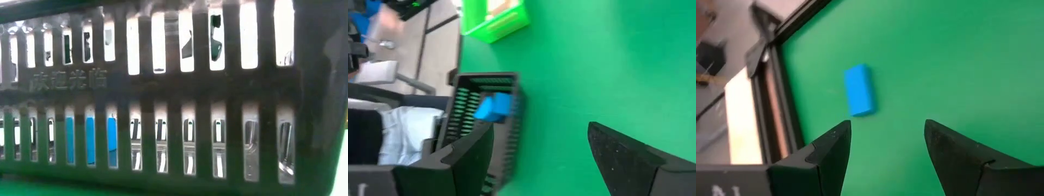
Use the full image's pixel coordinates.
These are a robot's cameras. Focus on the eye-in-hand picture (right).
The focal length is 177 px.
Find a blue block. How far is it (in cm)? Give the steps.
Location: (858, 89)
Endpoints: (855, 66), (863, 115)
Apparent size = sqrt((863 - 855)^2 + (115 - 66)^2) = 50 px
True size: about 6.3 cm
Distance from the camera = focal length * true size / apparent size = 177 * 6.3 / 50 = 22.3 cm
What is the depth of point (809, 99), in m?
0.269
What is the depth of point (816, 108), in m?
0.260
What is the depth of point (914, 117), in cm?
19.6
